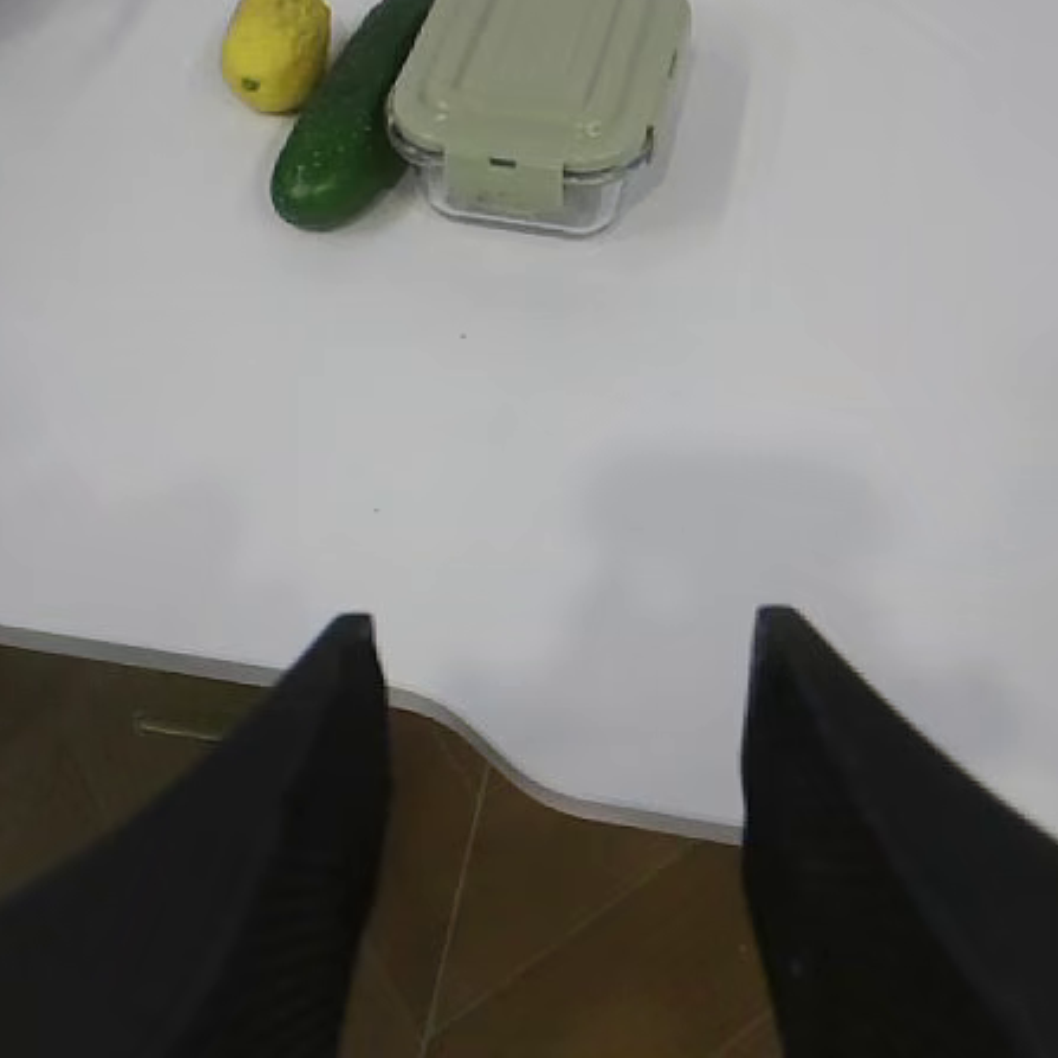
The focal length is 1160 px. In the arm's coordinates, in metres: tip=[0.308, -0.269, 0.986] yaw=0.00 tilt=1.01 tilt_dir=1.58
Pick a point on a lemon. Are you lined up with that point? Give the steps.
Lemon: at (273, 41)
Where the gripper would land if it went straight down: (551, 1014)
Error right in the picture ≈ -0.115 m
Error up in the picture ≈ 0.375 m
Picture right, in the arm's axes = (cos(yaw), sin(yaw)) = (cos(0.00), sin(0.00)) = (1.000, 0.000)
Picture up, in the arm's axes = (-sin(yaw), cos(yaw)) = (0.000, 1.000)
Move = error right × picture right + error up × picture up = -0.115 × (1.000, 0.000) + 0.375 × (0.000, 1.000) = (-0.115, 0.375) m
Target = tip + move = (0.308, -0.269) + (-0.115, 0.375) = (0.193, 0.106) m
Distance to move = √((-0.115)² + 0.375²) = 0.392 m
Lined up (within 0.02 m)? 0.392 ≥ 0.02, so no
